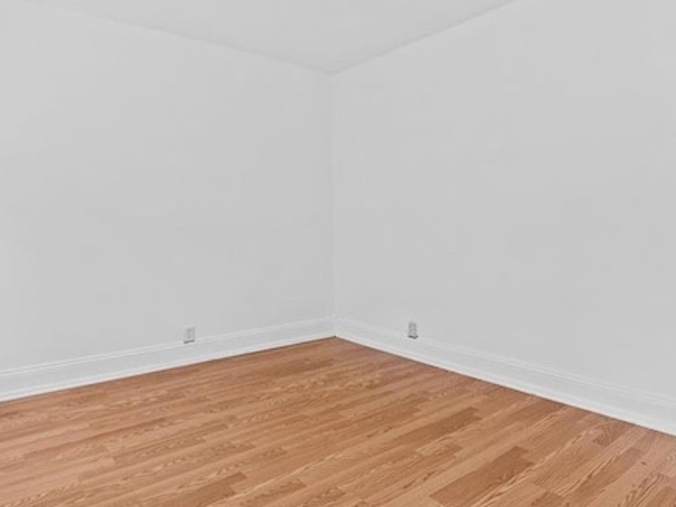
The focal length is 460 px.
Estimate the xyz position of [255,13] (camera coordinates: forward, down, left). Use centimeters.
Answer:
(311, -169, 59)

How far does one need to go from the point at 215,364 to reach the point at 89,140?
191 cm

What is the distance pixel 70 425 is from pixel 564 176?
10.7ft

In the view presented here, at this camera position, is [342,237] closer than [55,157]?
No

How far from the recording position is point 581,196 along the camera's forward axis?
2.93 meters

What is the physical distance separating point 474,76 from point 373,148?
41.3 inches

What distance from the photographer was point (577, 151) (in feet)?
9.64

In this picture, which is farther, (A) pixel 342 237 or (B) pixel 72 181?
(A) pixel 342 237

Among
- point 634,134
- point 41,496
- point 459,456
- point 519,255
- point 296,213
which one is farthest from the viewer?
point 296,213

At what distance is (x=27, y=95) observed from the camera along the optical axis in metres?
2.73

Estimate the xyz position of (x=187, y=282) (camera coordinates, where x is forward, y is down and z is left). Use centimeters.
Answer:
(354, 23, 121)

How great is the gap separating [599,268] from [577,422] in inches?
34.5

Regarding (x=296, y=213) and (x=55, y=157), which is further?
(x=296, y=213)

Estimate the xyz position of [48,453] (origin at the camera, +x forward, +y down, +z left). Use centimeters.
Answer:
(213, 97, 141)

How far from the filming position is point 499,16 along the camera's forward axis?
10.6 ft

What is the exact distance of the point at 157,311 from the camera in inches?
133

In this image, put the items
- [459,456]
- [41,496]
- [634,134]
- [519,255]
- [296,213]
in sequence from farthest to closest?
1. [296,213]
2. [519,255]
3. [634,134]
4. [459,456]
5. [41,496]

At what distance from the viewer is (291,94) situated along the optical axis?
418 centimetres

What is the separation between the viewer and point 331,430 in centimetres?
251

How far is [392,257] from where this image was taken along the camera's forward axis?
13.2ft

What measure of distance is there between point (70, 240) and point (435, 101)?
9.47ft

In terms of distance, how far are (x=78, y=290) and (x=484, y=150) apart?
3.01 meters

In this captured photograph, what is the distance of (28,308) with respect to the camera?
2795mm
